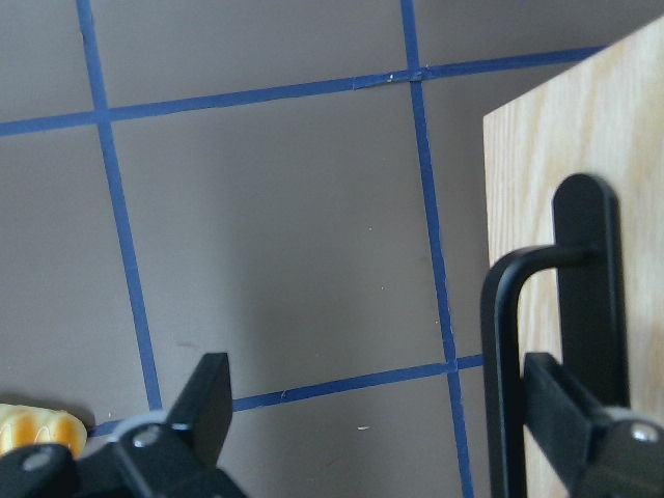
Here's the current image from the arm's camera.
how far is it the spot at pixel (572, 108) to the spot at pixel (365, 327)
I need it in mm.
~250 millimeters
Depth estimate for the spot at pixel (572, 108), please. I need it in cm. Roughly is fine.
About 18 centimeters.
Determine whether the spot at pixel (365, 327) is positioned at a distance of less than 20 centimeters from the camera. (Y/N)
N
